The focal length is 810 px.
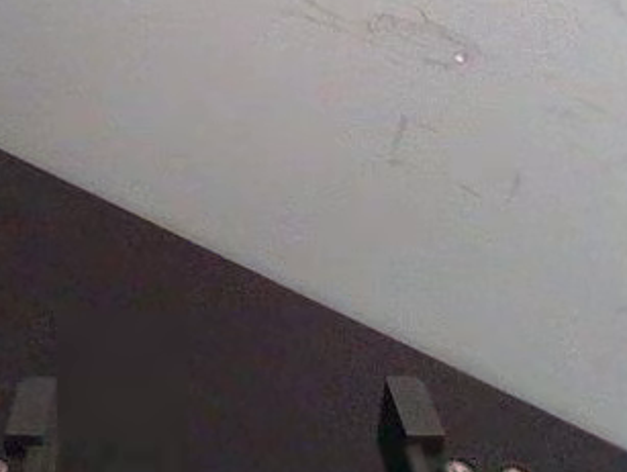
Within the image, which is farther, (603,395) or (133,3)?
(603,395)

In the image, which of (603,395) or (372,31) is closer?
(372,31)

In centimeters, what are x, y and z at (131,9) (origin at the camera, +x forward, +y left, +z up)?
(39.7, 9.3, 11.6)

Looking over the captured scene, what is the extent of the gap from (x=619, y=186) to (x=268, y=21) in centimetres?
18.5

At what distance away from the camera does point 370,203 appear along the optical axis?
0.429 meters

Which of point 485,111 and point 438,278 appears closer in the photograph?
point 485,111

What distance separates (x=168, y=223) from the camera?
450mm

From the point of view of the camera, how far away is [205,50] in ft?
1.318

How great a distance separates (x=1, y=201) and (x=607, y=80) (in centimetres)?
29.8

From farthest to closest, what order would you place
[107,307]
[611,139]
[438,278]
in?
[438,278] > [611,139] > [107,307]

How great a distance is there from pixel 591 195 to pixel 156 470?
24.3 centimetres

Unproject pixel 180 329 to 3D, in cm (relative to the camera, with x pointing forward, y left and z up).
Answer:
(38.3, 6.3, -4.4)

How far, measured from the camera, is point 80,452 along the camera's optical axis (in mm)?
308

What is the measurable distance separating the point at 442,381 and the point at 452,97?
14.9 centimetres

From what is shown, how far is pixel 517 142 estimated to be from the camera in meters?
0.405

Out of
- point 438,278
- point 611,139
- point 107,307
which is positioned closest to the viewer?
point 107,307

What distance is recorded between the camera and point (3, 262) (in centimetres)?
36.3

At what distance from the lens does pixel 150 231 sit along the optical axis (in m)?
0.431

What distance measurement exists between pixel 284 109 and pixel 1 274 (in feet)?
0.533

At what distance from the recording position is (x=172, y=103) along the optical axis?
41.7 cm

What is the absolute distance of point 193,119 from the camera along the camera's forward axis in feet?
1.378

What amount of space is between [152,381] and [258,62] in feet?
0.539

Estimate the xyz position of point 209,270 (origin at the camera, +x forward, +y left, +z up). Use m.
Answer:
(0.427, 0.055, -0.018)
